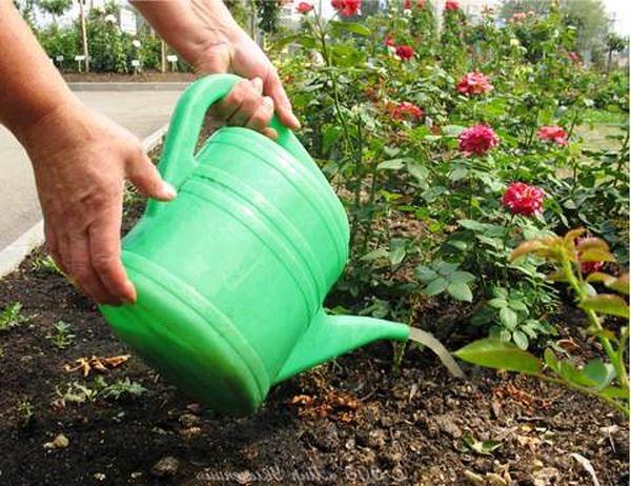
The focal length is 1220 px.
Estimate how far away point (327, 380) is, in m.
1.368
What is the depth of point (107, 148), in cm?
97.5
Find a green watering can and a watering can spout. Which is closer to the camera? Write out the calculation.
Green watering can: pixel (239, 264), depth ≈ 105.5 cm
Watering can spout: pixel (337, 340), depth ≈ 119.1 cm
Depths: 105.5 < 119.1
Answer: green watering can
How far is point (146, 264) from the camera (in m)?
1.025
